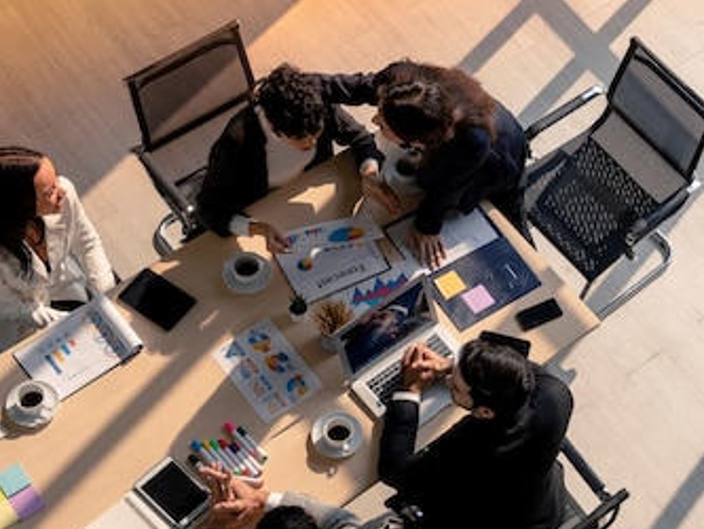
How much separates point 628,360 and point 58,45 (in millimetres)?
2666

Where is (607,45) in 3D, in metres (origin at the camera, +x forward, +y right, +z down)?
(6.07, 1.10, -0.94)

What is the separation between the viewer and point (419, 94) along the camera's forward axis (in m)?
4.28

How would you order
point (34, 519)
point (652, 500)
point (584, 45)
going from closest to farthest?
point (34, 519) < point (652, 500) < point (584, 45)

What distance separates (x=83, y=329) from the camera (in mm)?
4277

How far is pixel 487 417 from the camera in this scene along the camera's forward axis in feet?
12.6

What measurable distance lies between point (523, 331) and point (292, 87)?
1.01 meters

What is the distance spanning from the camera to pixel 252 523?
3917mm

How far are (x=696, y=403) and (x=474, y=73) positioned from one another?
1.74m

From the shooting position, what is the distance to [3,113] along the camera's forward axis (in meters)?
5.79

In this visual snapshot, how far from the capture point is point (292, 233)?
4455mm

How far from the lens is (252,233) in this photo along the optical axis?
14.6 feet

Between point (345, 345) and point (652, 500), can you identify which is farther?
point (652, 500)

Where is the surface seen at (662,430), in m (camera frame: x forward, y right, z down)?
(5.09, 1.14, 0.61)

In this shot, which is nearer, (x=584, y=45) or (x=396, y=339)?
(x=396, y=339)

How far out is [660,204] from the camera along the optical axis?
4.84 metres

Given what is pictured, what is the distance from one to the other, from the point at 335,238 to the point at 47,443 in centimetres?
107

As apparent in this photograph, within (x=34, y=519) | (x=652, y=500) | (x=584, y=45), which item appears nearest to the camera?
(x=34, y=519)

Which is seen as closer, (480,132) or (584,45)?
(480,132)

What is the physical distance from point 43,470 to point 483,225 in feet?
5.08

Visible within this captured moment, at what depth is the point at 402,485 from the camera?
4001 millimetres

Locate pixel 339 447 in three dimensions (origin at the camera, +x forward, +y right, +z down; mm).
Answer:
(4046, -37, 524)

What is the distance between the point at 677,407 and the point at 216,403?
1895mm
